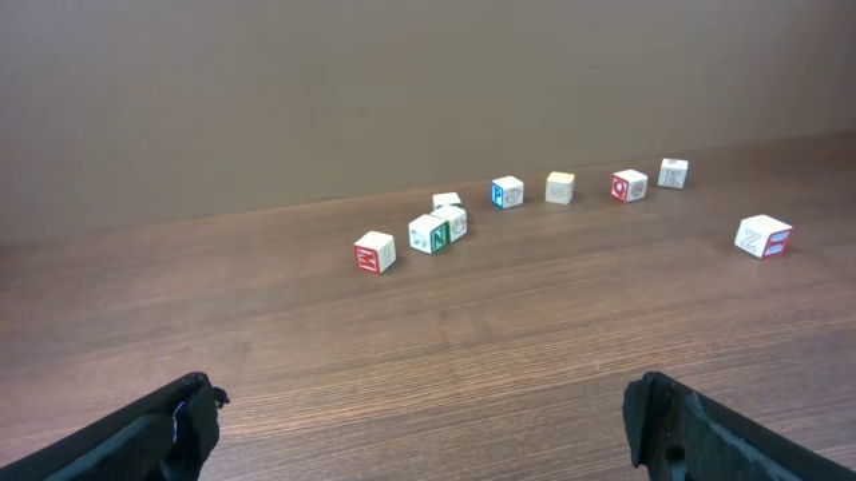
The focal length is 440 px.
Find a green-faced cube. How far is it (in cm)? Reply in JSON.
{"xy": [430, 227], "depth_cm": 46.2}
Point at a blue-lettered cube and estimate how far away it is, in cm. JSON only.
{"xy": [506, 187], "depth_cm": 54.0}
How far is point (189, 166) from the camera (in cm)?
55.9
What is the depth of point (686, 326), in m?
0.346
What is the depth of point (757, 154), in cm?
64.7
